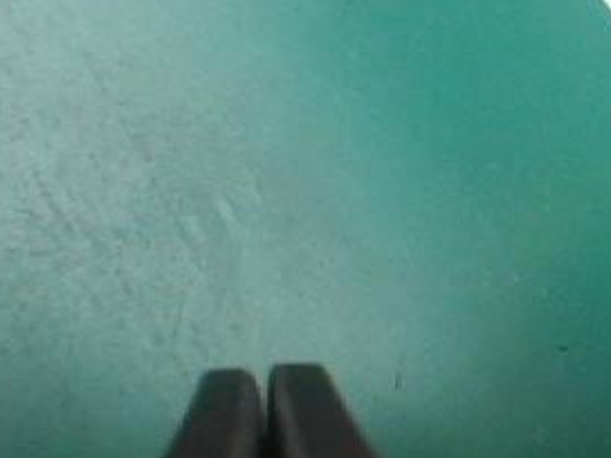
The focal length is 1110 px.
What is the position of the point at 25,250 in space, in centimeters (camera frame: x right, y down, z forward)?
(-9.8, 0.7, 38.5)

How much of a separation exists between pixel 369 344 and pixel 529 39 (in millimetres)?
322

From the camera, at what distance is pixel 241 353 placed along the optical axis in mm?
429

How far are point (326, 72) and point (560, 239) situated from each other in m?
0.173

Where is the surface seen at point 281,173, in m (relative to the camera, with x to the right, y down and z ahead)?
(-0.011, -0.025, 0.494)

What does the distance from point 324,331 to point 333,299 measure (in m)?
0.018

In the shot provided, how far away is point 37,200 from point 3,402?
0.260ft

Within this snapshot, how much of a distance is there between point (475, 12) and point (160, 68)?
285mm

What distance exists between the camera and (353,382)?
46.2 cm

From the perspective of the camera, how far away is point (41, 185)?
402mm

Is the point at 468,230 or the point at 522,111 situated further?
the point at 522,111

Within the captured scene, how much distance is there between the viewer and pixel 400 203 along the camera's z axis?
54.4 cm

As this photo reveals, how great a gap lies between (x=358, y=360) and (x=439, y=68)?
0.225m

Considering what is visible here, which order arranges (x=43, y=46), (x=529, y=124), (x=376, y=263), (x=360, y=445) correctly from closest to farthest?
1. (x=360, y=445)
2. (x=43, y=46)
3. (x=376, y=263)
4. (x=529, y=124)

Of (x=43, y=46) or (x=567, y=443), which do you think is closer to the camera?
(x=43, y=46)

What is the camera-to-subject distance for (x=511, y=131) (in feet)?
2.139

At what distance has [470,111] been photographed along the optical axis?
24.87 inches

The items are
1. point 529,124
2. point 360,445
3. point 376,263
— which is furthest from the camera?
point 529,124

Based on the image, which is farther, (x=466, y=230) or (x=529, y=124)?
(x=529, y=124)

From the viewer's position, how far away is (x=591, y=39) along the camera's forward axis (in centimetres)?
79.5

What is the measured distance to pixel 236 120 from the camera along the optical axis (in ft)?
1.611

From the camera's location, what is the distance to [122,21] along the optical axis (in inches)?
18.56

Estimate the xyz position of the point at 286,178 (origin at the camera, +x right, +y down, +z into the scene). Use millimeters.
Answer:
(-9, -23, 495)
